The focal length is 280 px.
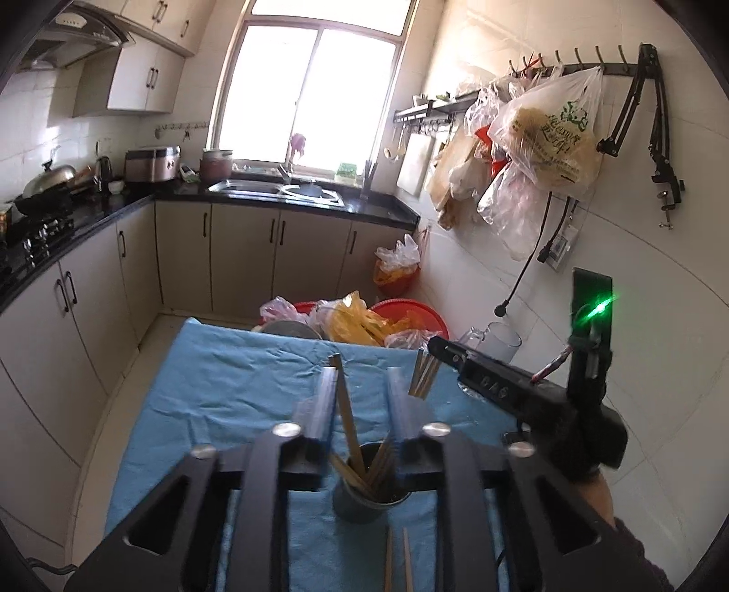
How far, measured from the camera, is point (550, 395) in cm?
12.5

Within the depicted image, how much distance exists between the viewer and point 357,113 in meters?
1.610

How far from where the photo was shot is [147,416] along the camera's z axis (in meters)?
0.311

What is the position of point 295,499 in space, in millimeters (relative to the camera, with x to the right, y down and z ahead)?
(-89, 258, 295)

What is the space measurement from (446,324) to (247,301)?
1.119 metres

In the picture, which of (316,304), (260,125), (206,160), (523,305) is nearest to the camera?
(523,305)

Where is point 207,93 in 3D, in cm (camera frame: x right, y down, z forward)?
(-103.2, -139.9, 125.4)

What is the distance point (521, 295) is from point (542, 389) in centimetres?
65.8

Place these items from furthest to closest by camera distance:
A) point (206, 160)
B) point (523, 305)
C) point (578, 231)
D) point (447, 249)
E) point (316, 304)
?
point (206, 160)
point (447, 249)
point (316, 304)
point (523, 305)
point (578, 231)

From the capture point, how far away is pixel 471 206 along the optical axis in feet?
3.012

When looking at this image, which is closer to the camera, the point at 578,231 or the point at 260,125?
the point at 578,231

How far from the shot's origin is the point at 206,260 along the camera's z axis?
1.364 meters

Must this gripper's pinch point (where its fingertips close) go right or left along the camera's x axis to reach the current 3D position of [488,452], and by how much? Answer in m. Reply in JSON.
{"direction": "right", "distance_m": 0.036}

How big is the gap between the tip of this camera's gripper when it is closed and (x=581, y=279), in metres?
0.143

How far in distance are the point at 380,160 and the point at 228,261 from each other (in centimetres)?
114.4

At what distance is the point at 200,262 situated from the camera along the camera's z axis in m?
1.365

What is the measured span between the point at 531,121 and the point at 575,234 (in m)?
0.281

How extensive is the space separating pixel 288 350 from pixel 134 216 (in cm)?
113.9

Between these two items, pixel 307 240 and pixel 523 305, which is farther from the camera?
pixel 307 240

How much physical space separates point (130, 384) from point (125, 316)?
0.341m

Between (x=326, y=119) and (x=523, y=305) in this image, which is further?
(x=326, y=119)

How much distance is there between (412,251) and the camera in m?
1.261

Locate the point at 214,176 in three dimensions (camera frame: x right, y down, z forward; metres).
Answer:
(-0.910, -0.781, 1.421)

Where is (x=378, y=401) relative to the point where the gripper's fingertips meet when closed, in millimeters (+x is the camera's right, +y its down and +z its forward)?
(30, 143, 355)

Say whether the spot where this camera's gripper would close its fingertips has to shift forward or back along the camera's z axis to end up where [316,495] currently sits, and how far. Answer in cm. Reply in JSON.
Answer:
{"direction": "forward", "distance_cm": 17.8}

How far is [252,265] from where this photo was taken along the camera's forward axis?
1431 millimetres

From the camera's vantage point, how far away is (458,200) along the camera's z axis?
2.966 ft
